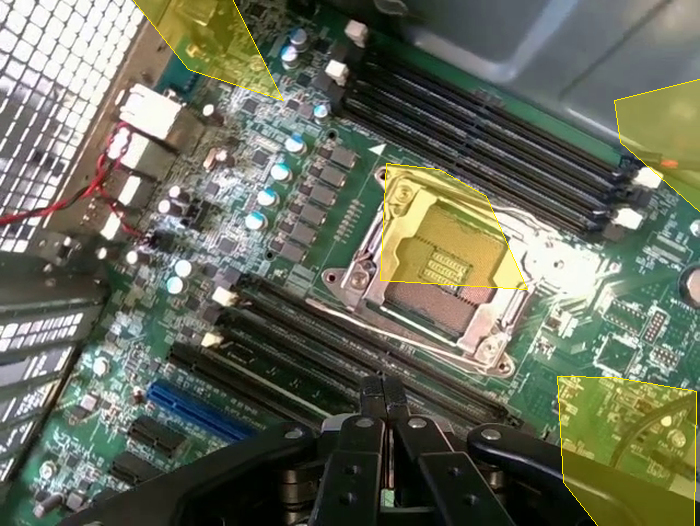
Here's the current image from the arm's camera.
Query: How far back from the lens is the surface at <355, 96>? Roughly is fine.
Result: About 21 centimeters
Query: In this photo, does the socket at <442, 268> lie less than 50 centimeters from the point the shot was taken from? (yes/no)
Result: Yes
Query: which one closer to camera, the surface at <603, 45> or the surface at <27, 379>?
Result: The surface at <603, 45>
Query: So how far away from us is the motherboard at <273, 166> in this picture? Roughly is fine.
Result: About 21 centimeters
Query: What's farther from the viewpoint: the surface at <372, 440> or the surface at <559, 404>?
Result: The surface at <559, 404>
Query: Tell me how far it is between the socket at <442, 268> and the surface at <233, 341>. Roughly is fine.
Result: About 10 centimeters
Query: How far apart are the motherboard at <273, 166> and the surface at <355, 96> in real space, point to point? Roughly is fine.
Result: About 5 centimeters
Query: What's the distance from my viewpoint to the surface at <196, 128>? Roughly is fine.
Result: About 21 centimeters
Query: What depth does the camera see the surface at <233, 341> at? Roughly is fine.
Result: About 20 centimeters
